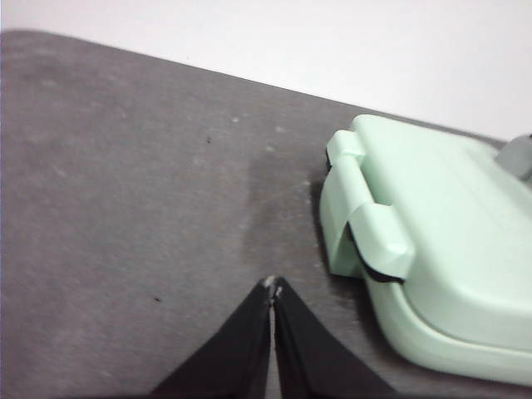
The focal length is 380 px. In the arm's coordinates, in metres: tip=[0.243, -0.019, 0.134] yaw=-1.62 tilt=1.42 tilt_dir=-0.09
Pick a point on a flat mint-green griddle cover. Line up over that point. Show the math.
Flat mint-green griddle cover: at (449, 209)
Going straight down, the gripper lands: below the picture
Offset right in the picture: about 0.129 m
Offset up in the picture: about 0.132 m
Picture right, in the arm's axes = (cos(yaw), sin(yaw)) = (cos(-1.62), sin(-1.62)) = (-0.049, -0.999)
Picture up, in the arm's axes = (-sin(yaw), cos(yaw)) = (0.999, -0.049)
Move = offset right * picture right + offset up * picture up = 0.129 * (-0.049, -0.999) + 0.132 * (0.999, -0.049) = (0.126, -0.135) m
Target = tip + move = (0.243, -0.019) + (0.126, -0.135) = (0.369, -0.154) m
Length of the move = sqrt(0.126^2 + (-0.135)^2) = 0.185 m
Lined up to begin with (within 0.02 m)? 0.185 >= 0.02, so no
